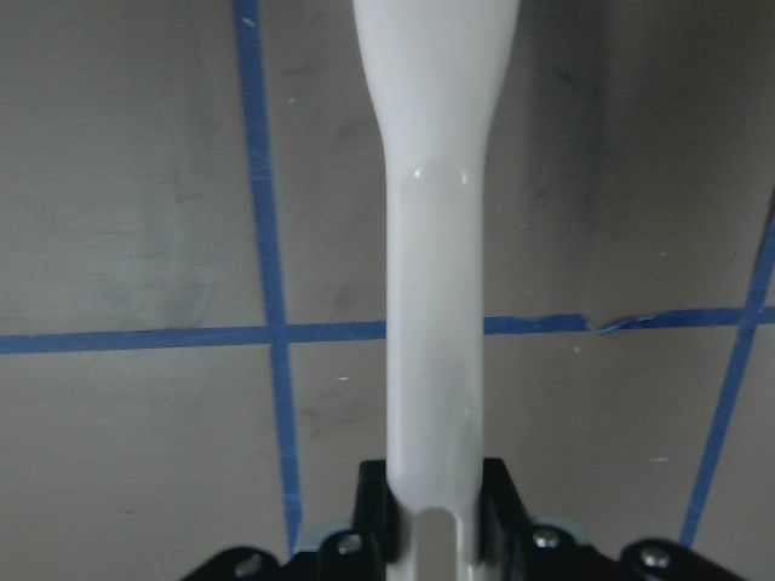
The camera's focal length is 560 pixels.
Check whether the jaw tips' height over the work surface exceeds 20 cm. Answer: no
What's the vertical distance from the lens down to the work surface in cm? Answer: 24.5
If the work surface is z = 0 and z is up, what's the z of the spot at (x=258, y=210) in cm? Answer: 0.0
